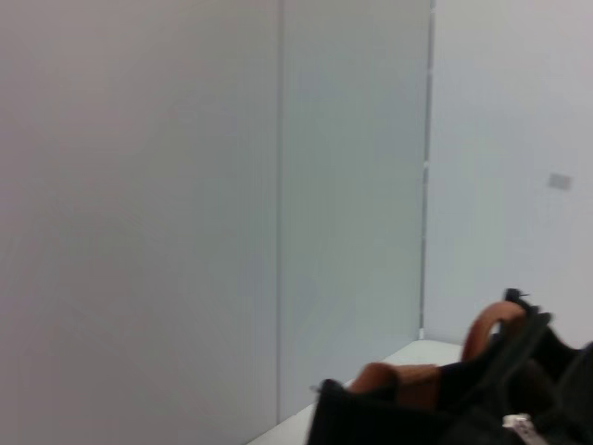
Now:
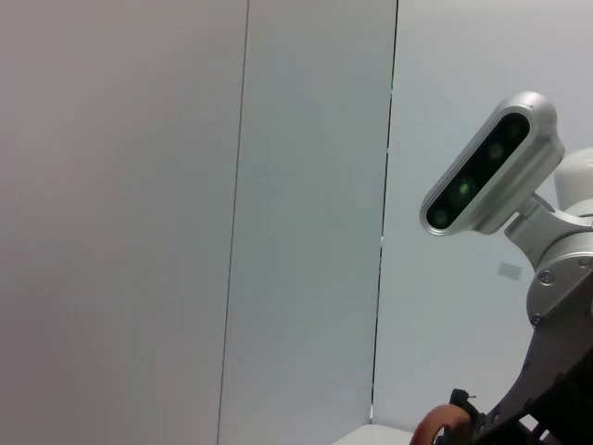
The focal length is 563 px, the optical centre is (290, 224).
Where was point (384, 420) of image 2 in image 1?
[434, 334]
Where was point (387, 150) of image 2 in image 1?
[428, 66]
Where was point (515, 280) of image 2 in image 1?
[566, 190]
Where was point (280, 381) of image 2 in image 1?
[333, 300]
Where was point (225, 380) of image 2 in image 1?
[282, 300]
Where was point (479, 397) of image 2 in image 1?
hidden
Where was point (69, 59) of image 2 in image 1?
out of view
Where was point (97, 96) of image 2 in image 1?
[141, 28]
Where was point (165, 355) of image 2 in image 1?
[225, 278]
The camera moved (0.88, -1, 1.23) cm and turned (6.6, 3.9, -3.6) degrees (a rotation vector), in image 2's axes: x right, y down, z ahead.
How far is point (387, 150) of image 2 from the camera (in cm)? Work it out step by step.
Match in image 1: (428, 66)
Lens distortion: small
With the camera's turn undone = (428, 66) rotated by (-6.6, -3.9, 3.6) degrees = (392, 143)
Parallax in y = 143 - 150 = -7 px, too small to triangulate
Estimated depth ≈ 91.7 cm
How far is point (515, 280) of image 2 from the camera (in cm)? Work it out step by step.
Match in image 1: (566, 190)
Lens distortion: small
With the camera's turn undone = (566, 190) rotated by (-6.6, -3.9, 3.6) degrees = (520, 271)
Parallax in y = 271 - 280 = -9 px, too small to triangulate
Estimated depth ≈ 83.1 cm
